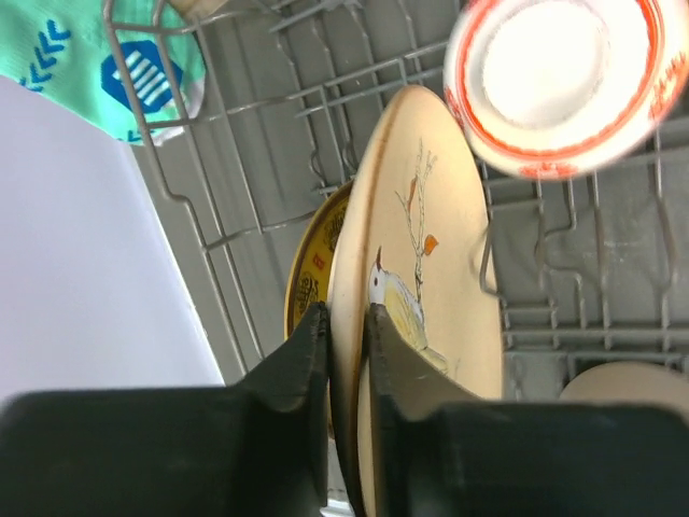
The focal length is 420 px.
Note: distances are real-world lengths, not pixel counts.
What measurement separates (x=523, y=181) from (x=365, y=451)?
19.9 cm

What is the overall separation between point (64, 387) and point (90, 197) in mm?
186

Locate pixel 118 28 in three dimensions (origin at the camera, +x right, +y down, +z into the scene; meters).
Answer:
(-0.136, -0.136, 0.246)

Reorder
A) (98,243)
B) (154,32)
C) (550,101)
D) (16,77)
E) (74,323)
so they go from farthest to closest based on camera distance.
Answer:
(98,243) → (74,323) → (154,32) → (16,77) → (550,101)

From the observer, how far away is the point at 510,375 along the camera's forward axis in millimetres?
294

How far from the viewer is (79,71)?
0.258 metres

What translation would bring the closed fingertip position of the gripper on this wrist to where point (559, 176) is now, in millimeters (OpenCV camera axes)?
(96, -58, 45)

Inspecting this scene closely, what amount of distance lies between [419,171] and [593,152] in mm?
74

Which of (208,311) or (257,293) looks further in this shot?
(208,311)

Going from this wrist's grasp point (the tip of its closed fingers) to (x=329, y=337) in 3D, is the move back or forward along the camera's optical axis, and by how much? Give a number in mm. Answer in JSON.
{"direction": "back", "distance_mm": 35}

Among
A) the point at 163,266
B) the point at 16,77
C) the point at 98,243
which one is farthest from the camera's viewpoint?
the point at 163,266

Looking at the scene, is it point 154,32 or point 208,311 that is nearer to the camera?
point 154,32

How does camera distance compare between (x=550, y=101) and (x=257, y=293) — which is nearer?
(x=550, y=101)

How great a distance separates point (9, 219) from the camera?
366 millimetres

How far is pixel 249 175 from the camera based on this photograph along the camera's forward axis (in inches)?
13.58

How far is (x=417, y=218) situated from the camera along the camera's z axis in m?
0.184

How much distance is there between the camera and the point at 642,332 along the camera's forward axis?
0.248 metres

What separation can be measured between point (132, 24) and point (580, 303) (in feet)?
1.061

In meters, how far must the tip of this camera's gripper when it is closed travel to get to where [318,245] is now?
0.065

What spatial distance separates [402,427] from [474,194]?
0.211m

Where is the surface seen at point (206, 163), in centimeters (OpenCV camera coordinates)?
(-12.4, -8.3, 36.2)

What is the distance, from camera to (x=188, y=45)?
0.986ft

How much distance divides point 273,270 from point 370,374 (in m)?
0.280

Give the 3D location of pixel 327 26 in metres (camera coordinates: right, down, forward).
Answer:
(-0.014, -0.152, 0.273)

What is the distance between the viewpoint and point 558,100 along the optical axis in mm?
173

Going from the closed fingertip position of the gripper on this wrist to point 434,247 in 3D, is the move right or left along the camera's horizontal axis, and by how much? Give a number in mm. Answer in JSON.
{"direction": "right", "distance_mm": 40}

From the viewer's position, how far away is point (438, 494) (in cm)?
4.0
